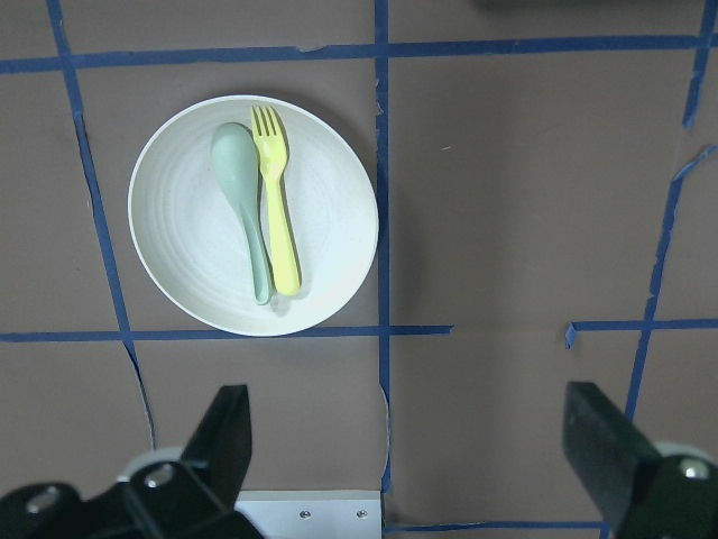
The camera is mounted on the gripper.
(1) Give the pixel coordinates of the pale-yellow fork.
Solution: <276, 202>
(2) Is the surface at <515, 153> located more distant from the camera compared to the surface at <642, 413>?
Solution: No.
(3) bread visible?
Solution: No.
